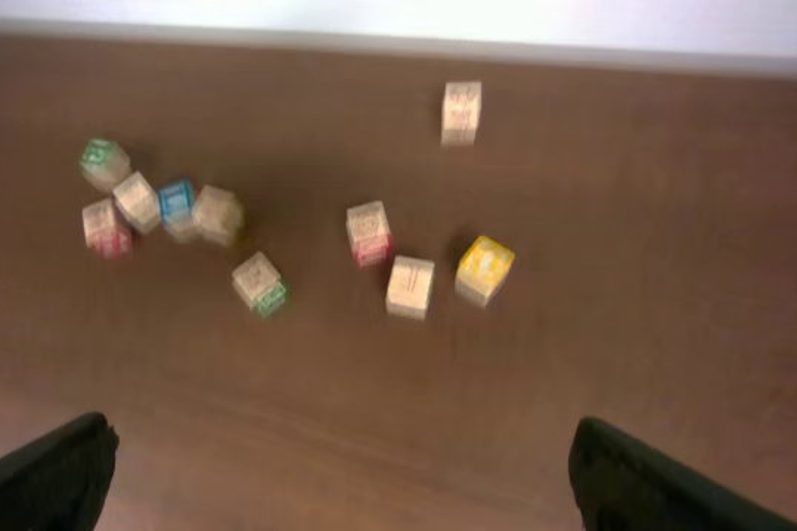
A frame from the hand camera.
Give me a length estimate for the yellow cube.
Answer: The estimated length of the yellow cube is 51 mm.
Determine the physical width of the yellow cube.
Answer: The real width of the yellow cube is roughly 35 mm.
